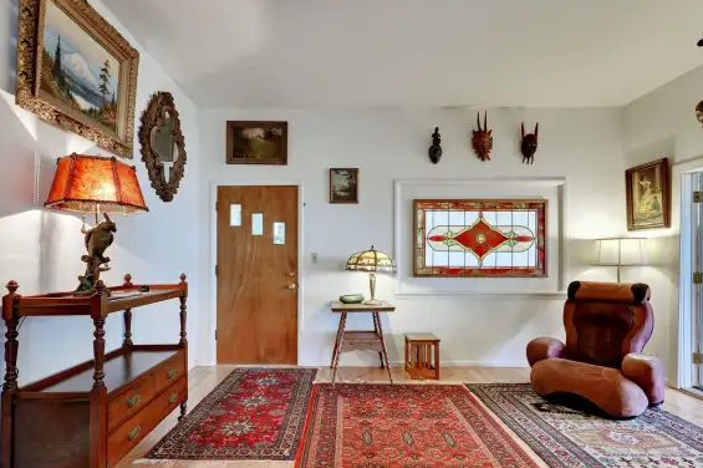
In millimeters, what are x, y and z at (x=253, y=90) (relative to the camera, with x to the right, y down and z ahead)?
(-941, -1374, 3928)

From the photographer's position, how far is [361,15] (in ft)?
8.80

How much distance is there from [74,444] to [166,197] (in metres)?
2.17

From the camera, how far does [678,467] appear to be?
7.52 feet

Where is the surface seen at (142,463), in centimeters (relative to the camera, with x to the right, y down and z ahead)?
(-118, 130, 231)

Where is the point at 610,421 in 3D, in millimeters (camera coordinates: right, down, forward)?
(1822, 1319, 2907)

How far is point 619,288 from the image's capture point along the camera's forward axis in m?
3.39

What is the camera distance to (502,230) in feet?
14.4

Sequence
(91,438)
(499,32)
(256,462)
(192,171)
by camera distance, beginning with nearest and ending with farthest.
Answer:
(91,438)
(256,462)
(499,32)
(192,171)

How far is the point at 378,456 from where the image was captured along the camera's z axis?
93.3 inches

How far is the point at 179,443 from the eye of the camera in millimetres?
2524

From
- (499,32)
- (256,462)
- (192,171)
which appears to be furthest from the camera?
(192,171)

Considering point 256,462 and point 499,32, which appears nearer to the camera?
point 256,462

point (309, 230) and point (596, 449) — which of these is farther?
point (309, 230)

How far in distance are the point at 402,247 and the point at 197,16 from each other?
2.76 metres

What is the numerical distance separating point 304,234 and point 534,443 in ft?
8.99

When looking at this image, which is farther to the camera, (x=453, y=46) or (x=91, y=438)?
(x=453, y=46)

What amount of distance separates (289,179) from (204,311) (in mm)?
1648

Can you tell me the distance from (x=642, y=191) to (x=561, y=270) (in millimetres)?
1077

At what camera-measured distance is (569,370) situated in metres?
3.16

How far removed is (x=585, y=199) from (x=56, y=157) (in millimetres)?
4614

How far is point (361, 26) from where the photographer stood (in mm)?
2814

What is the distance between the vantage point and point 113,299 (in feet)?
6.32
